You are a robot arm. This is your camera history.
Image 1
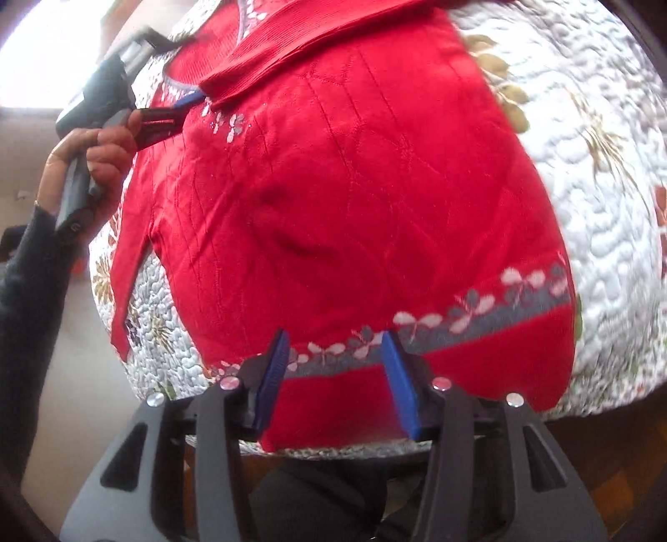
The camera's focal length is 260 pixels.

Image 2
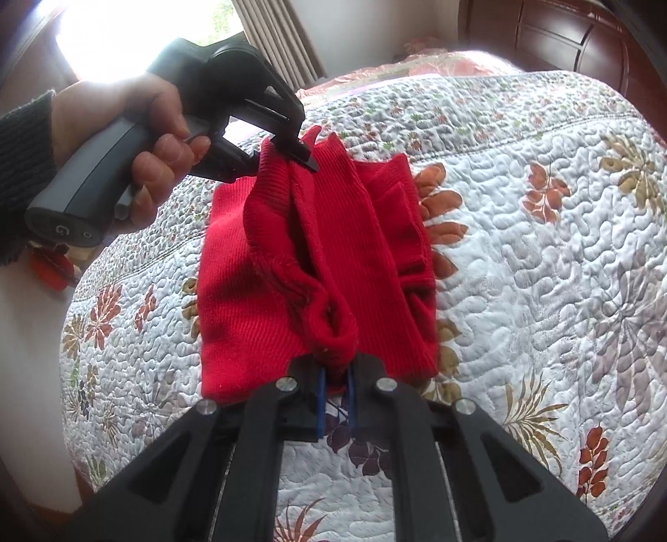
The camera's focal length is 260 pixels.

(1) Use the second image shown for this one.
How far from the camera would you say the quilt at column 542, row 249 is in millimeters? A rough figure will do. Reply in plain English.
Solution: Looks like 173 mm.
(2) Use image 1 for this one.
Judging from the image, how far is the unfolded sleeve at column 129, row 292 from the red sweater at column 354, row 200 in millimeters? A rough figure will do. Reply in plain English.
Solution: I get 465 mm.
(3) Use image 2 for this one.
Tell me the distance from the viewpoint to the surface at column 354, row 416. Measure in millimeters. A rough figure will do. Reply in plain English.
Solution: Depth: 72 mm.
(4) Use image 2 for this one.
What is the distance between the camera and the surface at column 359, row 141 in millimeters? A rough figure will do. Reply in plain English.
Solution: Somewhere near 288 mm.
